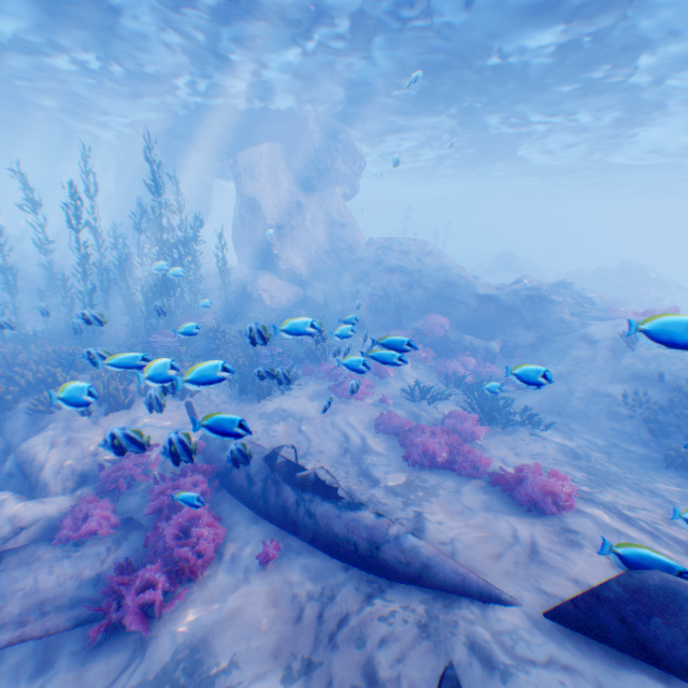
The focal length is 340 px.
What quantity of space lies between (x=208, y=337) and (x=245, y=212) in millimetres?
9827

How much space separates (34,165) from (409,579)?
7356 centimetres

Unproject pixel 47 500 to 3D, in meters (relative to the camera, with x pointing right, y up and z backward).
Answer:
(-6.20, -3.28, -7.21)

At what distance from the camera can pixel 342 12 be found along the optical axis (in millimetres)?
11500

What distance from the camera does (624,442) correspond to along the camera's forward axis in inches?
412

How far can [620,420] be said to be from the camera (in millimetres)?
11117

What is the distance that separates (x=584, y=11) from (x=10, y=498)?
20.1m

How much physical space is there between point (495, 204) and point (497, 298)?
66.1m

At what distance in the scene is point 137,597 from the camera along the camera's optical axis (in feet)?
16.4

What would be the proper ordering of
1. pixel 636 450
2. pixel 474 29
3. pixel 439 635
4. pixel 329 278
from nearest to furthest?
1. pixel 439 635
2. pixel 636 450
3. pixel 474 29
4. pixel 329 278

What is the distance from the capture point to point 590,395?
12227mm

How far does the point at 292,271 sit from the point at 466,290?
1002 centimetres

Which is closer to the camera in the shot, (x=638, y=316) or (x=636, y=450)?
(x=636, y=450)

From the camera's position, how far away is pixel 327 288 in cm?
2233

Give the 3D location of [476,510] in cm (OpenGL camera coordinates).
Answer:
(258, -323, -668)

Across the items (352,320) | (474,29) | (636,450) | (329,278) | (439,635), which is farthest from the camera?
(329,278)

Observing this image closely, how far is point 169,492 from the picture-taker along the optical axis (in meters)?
7.16

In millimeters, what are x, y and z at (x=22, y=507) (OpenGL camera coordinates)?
(-6431, -3275, -6871)

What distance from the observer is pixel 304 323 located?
255 inches

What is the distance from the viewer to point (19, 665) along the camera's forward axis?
16.3 feet

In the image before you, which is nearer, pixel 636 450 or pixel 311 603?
pixel 311 603

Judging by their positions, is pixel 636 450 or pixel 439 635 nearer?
pixel 439 635

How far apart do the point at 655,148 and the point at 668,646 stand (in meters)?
34.0
